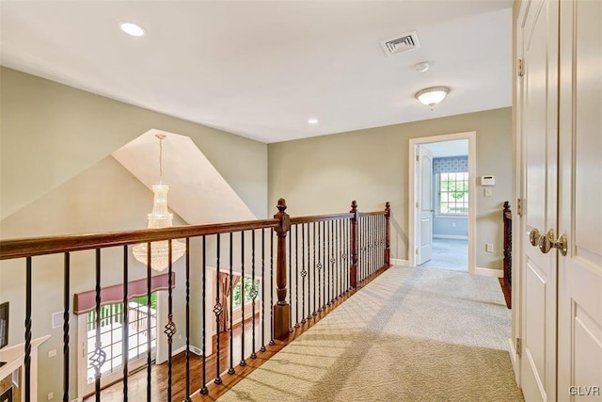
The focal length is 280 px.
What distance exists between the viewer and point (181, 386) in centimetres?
487

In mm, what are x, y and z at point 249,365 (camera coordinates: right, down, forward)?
(-323, 1037, 1739)

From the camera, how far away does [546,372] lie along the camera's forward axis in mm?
1034

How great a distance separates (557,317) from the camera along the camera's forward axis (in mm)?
945

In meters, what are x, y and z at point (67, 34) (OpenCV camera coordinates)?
(-1.73, -1.24, 2.05)

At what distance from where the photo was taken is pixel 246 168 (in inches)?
209

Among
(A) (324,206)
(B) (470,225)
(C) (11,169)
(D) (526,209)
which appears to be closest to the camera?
(D) (526,209)

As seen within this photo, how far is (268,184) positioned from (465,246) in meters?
4.93

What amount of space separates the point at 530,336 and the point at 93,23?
10.5ft

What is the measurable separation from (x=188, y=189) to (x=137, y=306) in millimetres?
3005

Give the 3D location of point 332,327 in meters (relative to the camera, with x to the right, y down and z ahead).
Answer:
(0.26, 1.03, 2.25)

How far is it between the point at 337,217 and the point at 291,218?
828 mm

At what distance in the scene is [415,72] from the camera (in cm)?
264

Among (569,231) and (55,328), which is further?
(55,328)

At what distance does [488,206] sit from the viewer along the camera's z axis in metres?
3.71

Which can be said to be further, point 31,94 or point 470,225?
point 470,225

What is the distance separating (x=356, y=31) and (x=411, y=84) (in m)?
1.15

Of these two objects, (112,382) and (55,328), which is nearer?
(55,328)

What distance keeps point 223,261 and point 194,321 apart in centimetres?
172

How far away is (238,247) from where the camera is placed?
6.12 metres

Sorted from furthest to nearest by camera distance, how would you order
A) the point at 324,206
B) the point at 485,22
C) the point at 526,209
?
the point at 324,206
the point at 485,22
the point at 526,209

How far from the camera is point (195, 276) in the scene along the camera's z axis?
6500mm

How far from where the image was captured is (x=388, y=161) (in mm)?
4453
